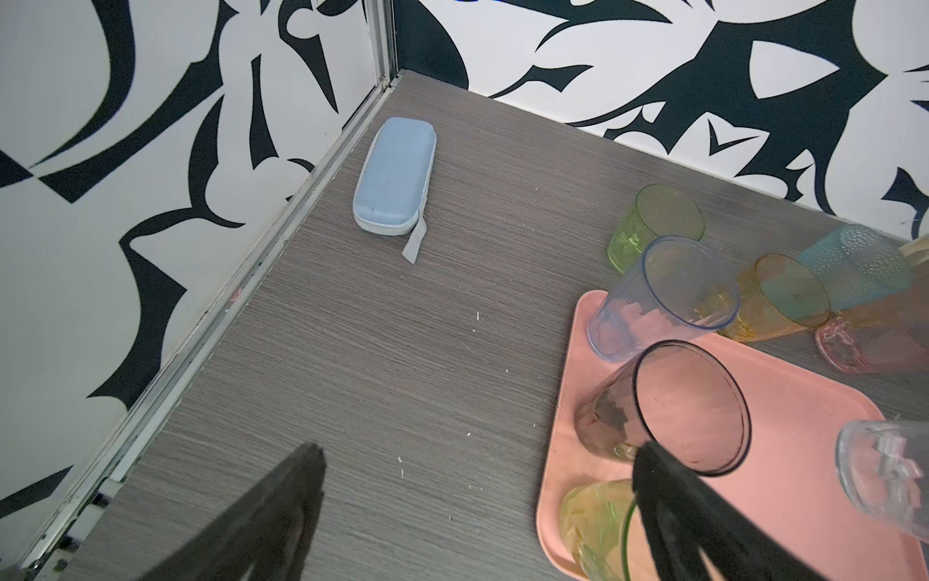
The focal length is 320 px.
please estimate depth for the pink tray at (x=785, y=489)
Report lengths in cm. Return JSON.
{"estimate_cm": 34.1}

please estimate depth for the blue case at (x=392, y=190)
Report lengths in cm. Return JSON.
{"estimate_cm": 40.0}

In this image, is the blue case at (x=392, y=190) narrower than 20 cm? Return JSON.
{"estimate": true}

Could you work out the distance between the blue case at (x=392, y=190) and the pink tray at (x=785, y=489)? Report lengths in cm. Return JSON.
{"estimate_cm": 53.2}

